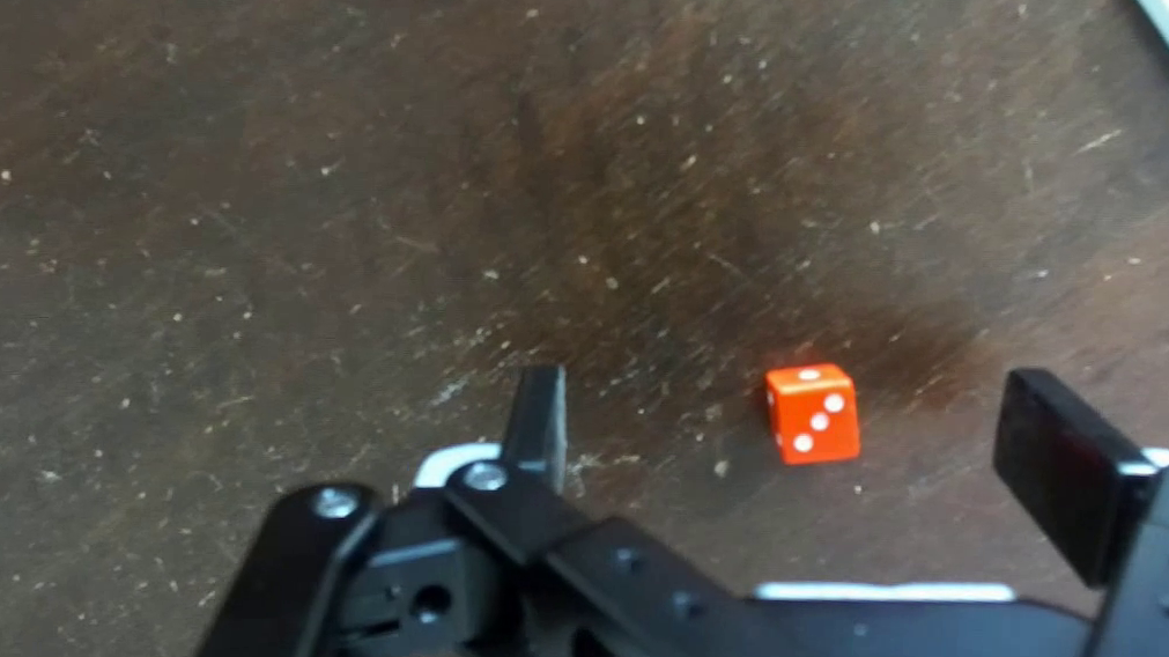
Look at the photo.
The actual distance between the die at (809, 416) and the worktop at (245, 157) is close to 125mm.
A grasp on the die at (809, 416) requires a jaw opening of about 17mm.
